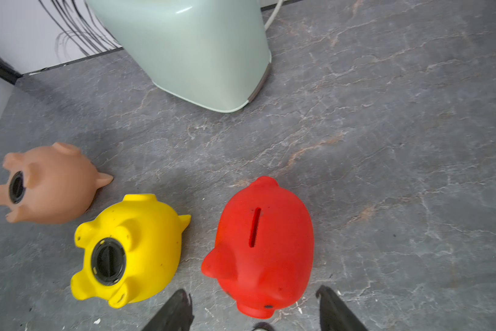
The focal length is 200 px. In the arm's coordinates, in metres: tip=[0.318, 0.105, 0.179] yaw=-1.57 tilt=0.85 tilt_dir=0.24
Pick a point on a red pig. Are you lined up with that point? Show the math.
Red pig: at (259, 261)
Going straight down, the gripper lands at: (277, 283)
Gap right in the picture ≈ -0.014 m
Gap up in the picture ≈ 0.015 m
Picture right, in the arm's axes = (cos(yaw), sin(yaw)) = (cos(-1.57), sin(-1.57)) = (0.001, -1.000)
Picture up, in the arm's axes = (-sin(yaw), cos(yaw)) = (1.000, 0.001)
Move = gap right × picture right + gap up × picture up = -0.014 × (0.001, -1.000) + 0.015 × (1.000, 0.001) = (0.015, 0.014) m
Target = tip + move = (0.318, 0.105) + (0.015, 0.014) = (0.333, 0.119) m
Length of the move = √(0.015² + 0.014²) = 0.021 m
Lined up (within 0.02 m)? 0.021 ≥ 0.02, so no
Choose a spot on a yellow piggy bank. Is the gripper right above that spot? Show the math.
Yellow piggy bank: at (130, 241)
Going straight down, the gripper lands at: (277, 283)
Gap right in the picture ≈ -0.146 m
Gap up in the picture ≈ 0.032 m
Picture right, in the arm's axes = (cos(yaw), sin(yaw)) = (cos(-1.57), sin(-1.57)) = (0.001, -1.000)
Picture up, in the arm's axes = (-sin(yaw), cos(yaw)) = (1.000, 0.001)
Move = gap right × picture right + gap up × picture up = -0.146 × (0.001, -1.000) + 0.032 × (1.000, 0.001) = (0.032, 0.146) m
Target = tip + move = (0.318, 0.105) + (0.032, 0.146) = (0.350, 0.251) m
Length of the move = √(0.032² + 0.146²) = 0.149 m
Lined up (within 0.02 m)? 0.149 ≥ 0.02, so no
